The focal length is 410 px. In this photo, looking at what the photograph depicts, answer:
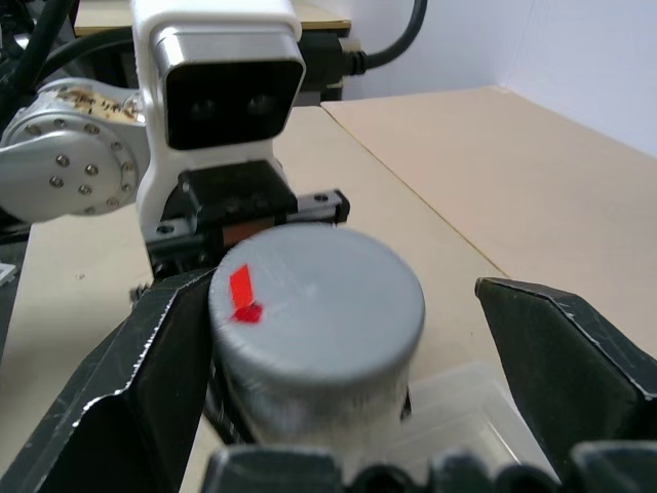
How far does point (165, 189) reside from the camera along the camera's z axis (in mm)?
146

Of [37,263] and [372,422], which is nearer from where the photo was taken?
[372,422]

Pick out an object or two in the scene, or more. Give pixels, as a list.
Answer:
- clear box (468, 405)

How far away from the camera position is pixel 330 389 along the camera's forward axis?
0.07m

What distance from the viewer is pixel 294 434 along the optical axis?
8.3 cm

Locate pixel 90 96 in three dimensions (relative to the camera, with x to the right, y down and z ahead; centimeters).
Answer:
(-10.4, -6.7, 18.0)

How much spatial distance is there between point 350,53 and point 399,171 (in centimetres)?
37.3

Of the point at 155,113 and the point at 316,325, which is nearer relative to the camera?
the point at 316,325

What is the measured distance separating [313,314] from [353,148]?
1.679 ft

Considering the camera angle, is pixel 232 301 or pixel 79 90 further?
pixel 79 90

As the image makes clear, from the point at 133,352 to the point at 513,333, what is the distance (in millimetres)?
74

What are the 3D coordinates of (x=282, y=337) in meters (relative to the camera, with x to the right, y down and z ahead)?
(-0.008, 0.017, 0.077)

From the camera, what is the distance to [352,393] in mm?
74

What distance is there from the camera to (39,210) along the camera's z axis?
19.4cm

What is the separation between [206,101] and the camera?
0.383 ft

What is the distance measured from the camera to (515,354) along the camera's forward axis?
85mm

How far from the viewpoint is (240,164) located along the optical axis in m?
0.15
